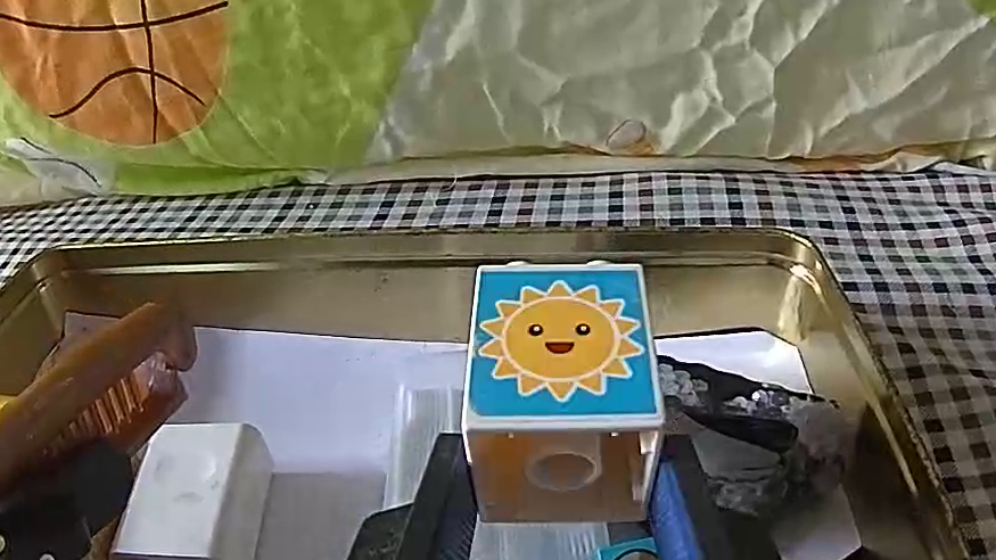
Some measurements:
> Horizontally speaking, does the brown comb near (109, 386) need to move left or right to be in the middle of the image?
Right.
> Which direction, right or left, would a robot push the sun-printed cube near (565, 402) to get it to the brown comb near (109, 386)?
Left.
> Is the sun-printed cube near (565, 402) narrow enough to fit in a gripper that opens to 6.7 cm? Write 1 for yes and 0 for no.
1
